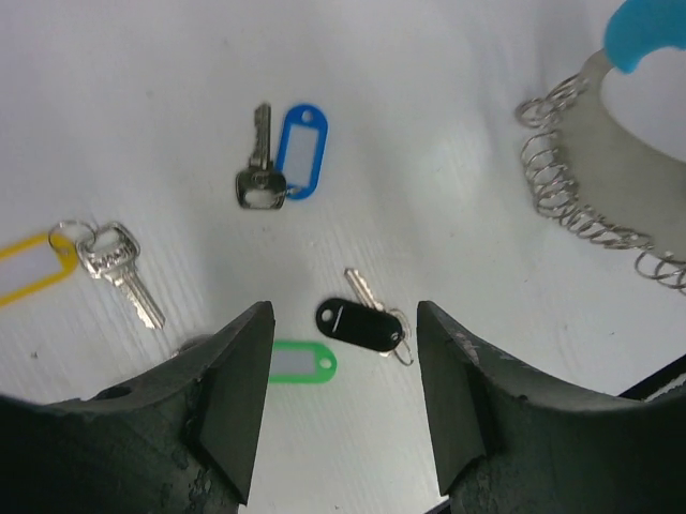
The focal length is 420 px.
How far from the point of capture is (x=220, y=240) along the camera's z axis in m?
0.203

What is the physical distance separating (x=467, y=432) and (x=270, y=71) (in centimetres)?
18.5

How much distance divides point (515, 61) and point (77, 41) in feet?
0.743

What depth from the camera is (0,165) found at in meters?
0.175

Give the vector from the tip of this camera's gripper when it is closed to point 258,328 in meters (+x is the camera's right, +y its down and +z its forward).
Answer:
(-0.025, 0.003, -0.023)

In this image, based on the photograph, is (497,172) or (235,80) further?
(497,172)

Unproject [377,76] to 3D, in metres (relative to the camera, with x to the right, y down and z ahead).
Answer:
(0.015, -0.095, 0.221)

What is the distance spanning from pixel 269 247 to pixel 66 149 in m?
0.099

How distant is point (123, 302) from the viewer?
0.192 meters

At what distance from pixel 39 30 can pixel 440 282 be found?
0.224 m

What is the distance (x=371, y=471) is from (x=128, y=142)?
212mm

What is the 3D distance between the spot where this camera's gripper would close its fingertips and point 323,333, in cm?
7.4

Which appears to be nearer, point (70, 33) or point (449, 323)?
point (449, 323)

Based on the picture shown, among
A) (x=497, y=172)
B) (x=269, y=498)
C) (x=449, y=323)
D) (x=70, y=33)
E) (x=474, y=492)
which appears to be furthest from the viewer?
(x=497, y=172)

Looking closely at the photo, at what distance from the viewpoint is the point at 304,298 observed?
0.217 metres

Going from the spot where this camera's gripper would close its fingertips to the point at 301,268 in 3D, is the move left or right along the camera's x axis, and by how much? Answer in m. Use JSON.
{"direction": "left", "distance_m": 0.022}

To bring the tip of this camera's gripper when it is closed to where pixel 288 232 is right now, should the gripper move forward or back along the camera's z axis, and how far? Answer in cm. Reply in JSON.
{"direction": "forward", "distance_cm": 6.3}

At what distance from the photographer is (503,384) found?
3.05 inches

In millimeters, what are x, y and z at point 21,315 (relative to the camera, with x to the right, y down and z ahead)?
(-143, 26, 180)

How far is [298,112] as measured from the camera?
8.23 inches

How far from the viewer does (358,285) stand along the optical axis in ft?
0.738

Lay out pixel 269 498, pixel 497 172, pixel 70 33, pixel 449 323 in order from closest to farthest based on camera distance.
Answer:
1. pixel 449 323
2. pixel 70 33
3. pixel 269 498
4. pixel 497 172

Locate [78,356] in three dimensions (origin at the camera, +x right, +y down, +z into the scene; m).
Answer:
(-0.123, 0.045, 0.188)

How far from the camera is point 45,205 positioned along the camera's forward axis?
18.1cm

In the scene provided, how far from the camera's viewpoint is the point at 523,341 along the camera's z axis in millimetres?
259

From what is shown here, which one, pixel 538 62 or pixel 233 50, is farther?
pixel 538 62

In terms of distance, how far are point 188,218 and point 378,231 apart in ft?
0.318
